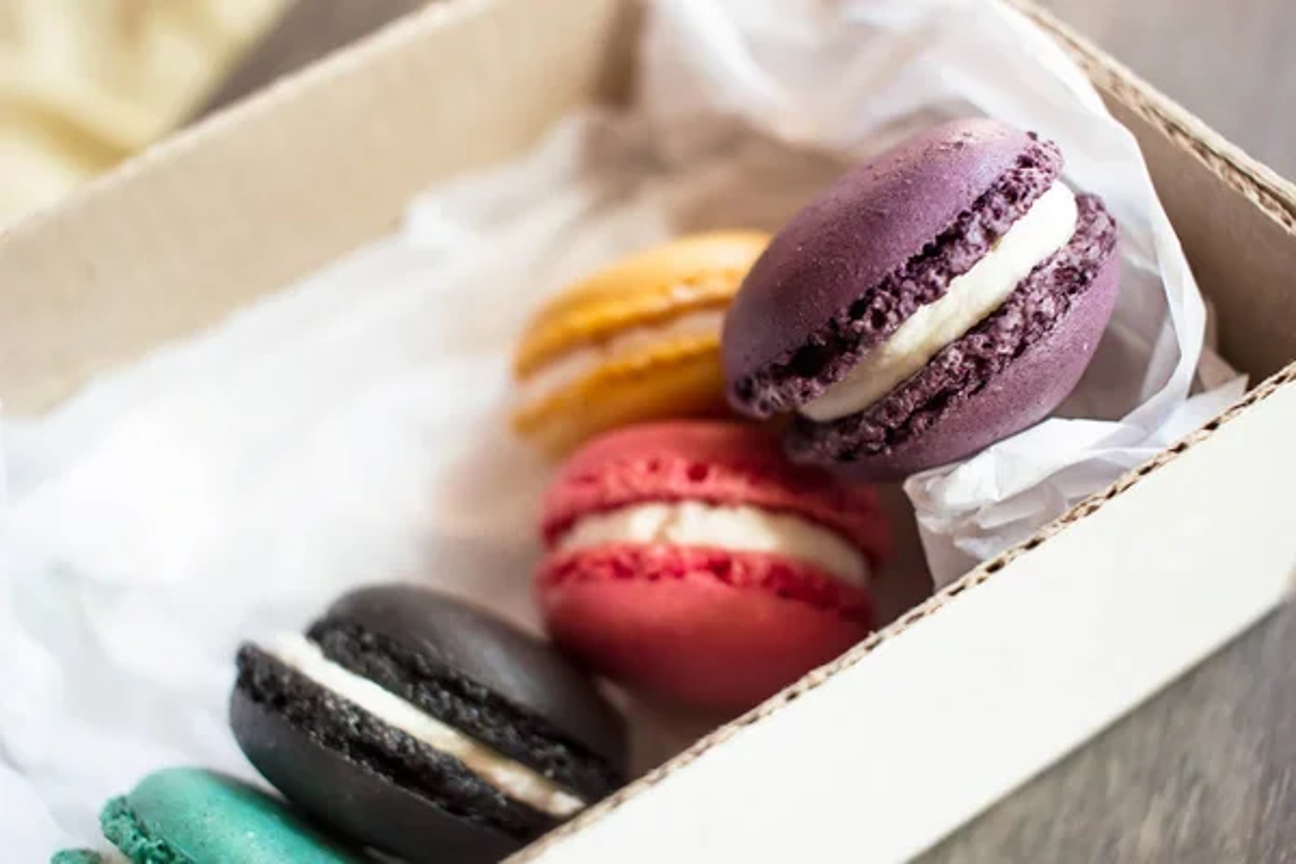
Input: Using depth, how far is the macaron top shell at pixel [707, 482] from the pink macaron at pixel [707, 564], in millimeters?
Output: Approximately 11 millimeters.
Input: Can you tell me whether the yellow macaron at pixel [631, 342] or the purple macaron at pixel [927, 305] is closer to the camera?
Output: That would be the purple macaron.
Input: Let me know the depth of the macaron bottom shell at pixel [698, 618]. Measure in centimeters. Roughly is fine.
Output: 24 centimeters, roughly.
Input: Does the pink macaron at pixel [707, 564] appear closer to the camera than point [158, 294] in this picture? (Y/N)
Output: Y
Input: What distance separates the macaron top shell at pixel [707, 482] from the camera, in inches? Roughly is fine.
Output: Its depth is about 10 inches.
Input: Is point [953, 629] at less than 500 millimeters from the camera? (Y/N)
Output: Y
